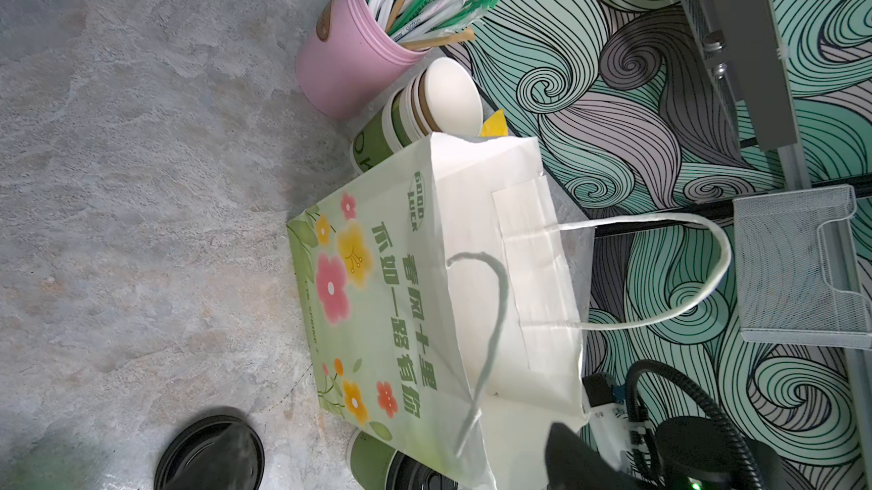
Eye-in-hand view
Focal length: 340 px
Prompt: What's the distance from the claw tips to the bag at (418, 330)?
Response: roughly 13.1cm

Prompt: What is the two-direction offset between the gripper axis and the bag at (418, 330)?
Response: right by 1.2cm, down by 6.3cm

